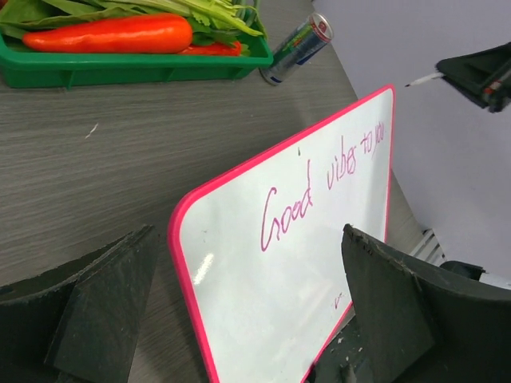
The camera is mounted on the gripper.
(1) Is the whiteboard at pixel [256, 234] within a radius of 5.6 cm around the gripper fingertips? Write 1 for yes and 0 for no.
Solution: 0
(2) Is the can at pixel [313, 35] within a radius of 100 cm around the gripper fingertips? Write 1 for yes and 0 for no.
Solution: 1
